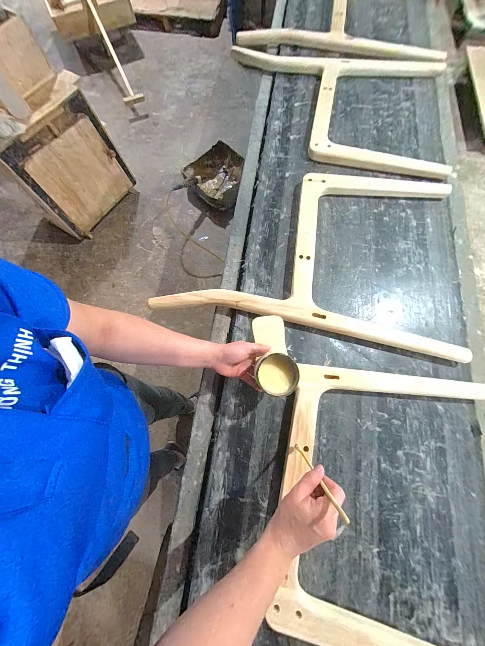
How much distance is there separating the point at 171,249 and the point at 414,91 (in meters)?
1.304

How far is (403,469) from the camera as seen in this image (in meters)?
0.494

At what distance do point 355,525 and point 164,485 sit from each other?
1.004 metres

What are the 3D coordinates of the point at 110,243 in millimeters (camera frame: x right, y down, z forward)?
(-821, -495, 1444)

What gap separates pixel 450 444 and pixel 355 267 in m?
0.466

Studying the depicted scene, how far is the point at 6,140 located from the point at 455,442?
1770mm

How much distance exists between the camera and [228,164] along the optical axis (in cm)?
154.6

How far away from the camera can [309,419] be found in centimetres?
50.1

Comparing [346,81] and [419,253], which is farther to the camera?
[346,81]

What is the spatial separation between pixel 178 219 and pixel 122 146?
0.796 meters

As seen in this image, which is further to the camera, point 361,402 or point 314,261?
point 314,261

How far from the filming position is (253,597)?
0.269m

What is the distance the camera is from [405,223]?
680mm

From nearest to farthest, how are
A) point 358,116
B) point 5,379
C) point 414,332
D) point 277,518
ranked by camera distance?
point 5,379, point 277,518, point 414,332, point 358,116

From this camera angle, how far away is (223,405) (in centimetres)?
54.3

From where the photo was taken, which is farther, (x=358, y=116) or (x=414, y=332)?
(x=358, y=116)

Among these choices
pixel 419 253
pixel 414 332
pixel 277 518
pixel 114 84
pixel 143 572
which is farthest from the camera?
pixel 114 84

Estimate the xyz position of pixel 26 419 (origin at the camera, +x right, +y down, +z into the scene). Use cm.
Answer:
(-16.4, 7.3, 17.5)

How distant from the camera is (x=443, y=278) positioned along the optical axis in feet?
2.044

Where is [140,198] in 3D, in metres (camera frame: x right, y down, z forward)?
(-0.677, -0.830, 1.543)

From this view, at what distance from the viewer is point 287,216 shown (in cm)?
70.5

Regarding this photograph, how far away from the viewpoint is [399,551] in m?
0.453

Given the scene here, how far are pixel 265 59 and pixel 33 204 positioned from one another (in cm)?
123.4
